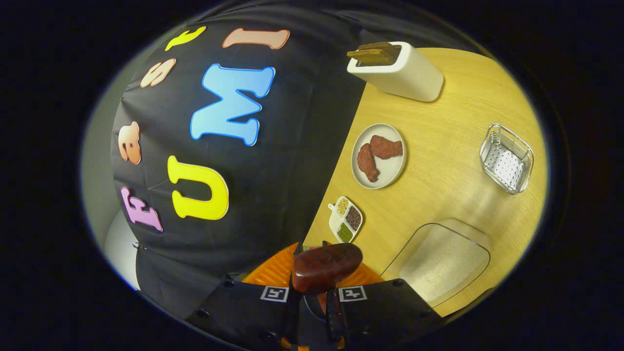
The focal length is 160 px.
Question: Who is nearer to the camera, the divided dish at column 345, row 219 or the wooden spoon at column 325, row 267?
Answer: The wooden spoon.

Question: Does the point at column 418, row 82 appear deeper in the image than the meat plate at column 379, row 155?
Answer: No

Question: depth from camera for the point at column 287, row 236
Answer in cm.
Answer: Estimated at 77.3 centimetres.

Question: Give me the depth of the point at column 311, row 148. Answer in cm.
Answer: Somewhere near 62.3 centimetres.

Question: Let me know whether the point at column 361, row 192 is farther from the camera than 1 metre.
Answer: No

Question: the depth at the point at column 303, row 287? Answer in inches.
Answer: Looks like 2.4 inches.

